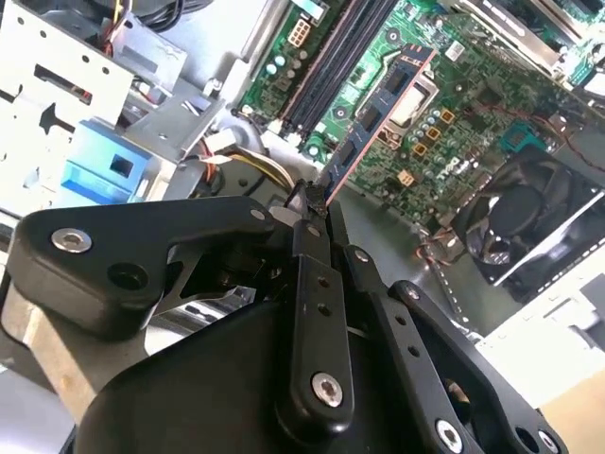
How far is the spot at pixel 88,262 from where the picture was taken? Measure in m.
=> 0.067 m
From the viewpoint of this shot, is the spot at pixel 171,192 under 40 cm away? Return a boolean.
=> True
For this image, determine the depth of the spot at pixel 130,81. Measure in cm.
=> 19.1 cm
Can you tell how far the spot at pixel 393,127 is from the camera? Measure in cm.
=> 34.4 cm
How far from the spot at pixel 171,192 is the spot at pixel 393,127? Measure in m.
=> 0.205 m
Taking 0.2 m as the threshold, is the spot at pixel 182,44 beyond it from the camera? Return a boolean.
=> True
